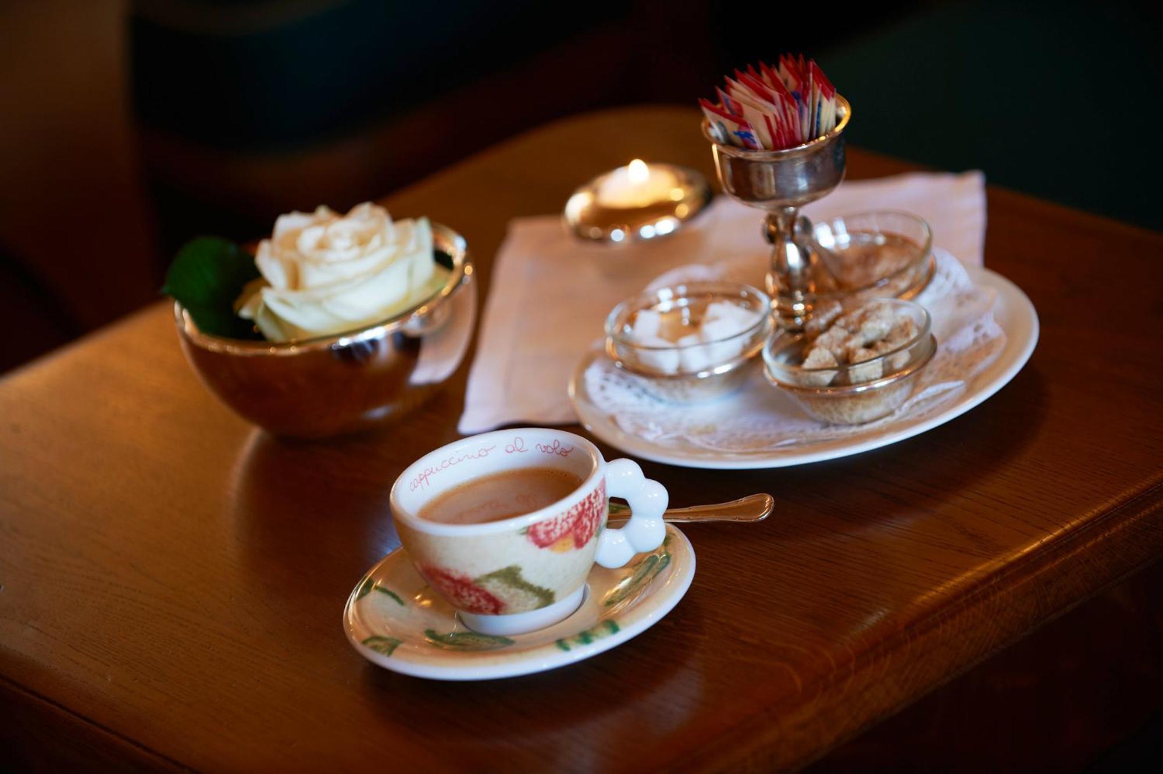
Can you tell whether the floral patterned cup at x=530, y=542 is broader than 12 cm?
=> no
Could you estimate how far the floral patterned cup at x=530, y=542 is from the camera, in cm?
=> 75.0
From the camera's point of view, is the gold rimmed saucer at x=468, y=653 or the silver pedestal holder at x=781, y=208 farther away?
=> silver pedestal holder
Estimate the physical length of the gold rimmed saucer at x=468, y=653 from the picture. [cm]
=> 15.0
